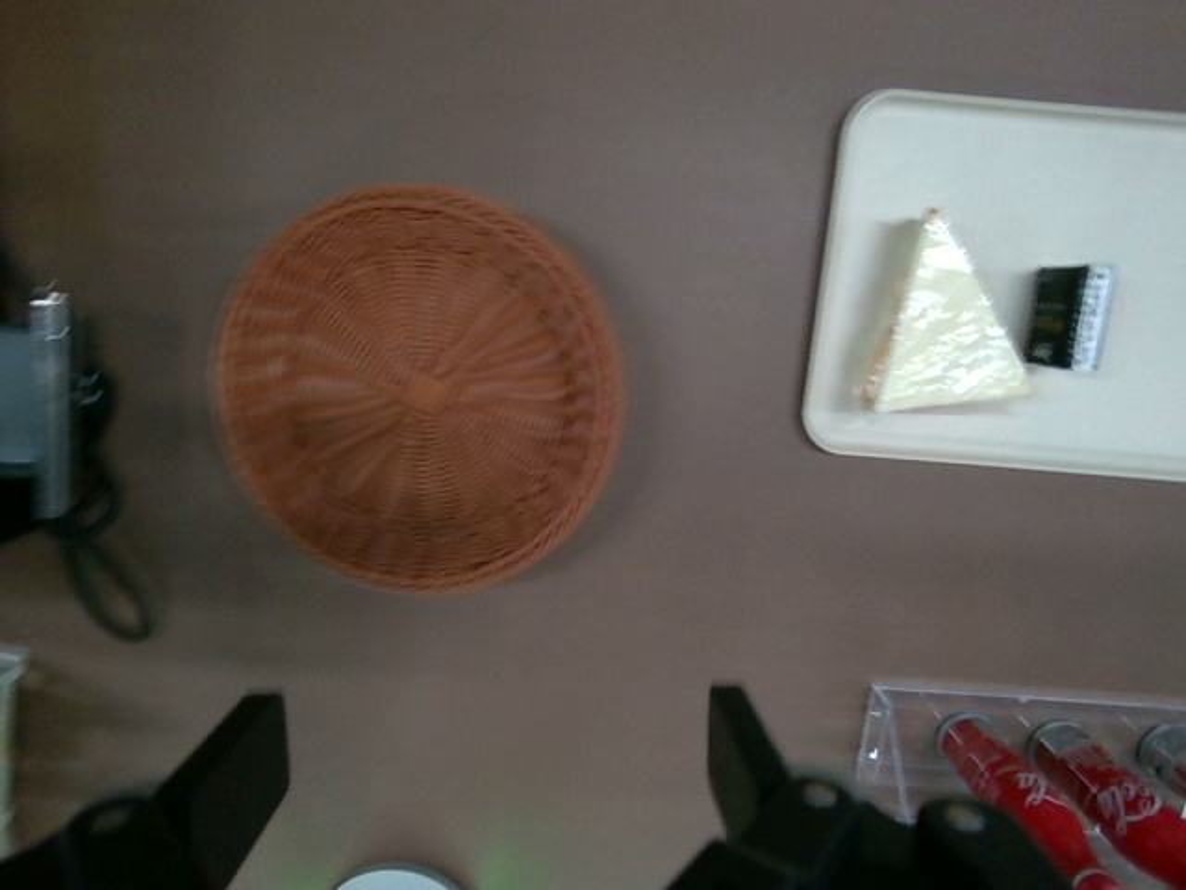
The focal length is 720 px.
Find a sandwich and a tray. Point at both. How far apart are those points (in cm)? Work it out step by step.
Sandwich: at (940, 342), depth ≈ 55.1 cm
Tray: at (1112, 167), depth ≈ 52.3 cm
Offset across the image ≈ 16.8 cm
Depth offset = 55.1 - 52.3 = 2.8 cm
Distance = sqrt(offset across the image^2 + depth offset^2) = sqrt(16.8^2 + 2.8^2) = 17.0 cm
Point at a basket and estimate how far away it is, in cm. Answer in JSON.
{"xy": [416, 386], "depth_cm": 55.7}
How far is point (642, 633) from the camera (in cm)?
61.4
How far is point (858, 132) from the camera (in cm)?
52.0
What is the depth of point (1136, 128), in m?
0.517
